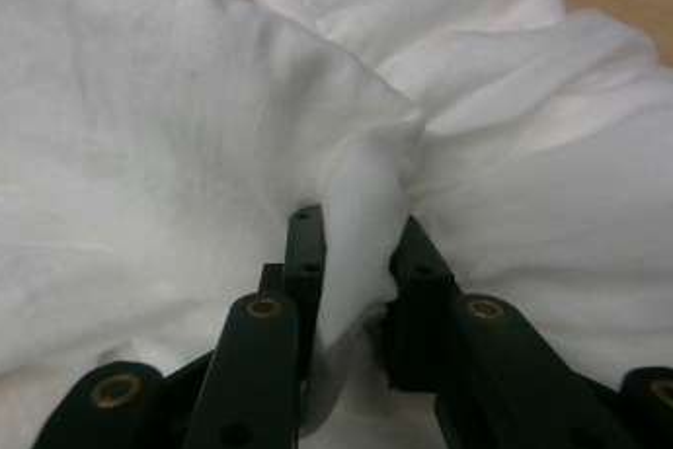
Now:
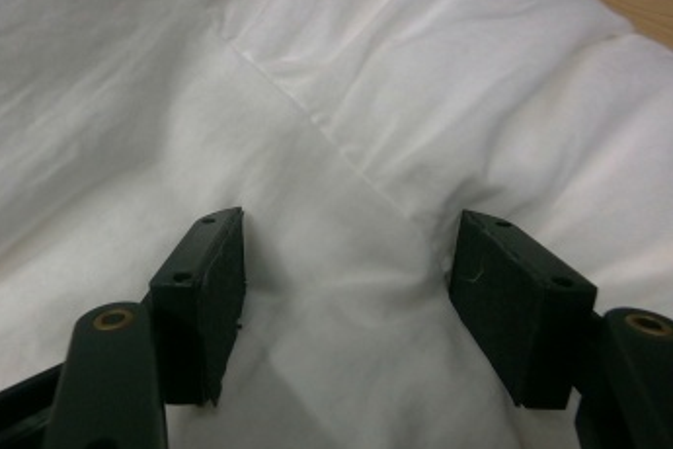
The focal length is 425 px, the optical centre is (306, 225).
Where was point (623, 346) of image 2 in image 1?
on the gripper
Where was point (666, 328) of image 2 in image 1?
on the gripper
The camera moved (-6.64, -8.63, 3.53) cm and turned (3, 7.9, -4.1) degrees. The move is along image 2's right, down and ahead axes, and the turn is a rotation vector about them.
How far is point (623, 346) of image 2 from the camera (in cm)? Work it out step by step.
Same point in image 1: it moves with the camera, so can't triangulate
Estimated depth ≈ 6.0 cm
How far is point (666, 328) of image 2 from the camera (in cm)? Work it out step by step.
Same point in image 1: it moves with the camera, so can't triangulate
Estimated depth ≈ 6.4 cm
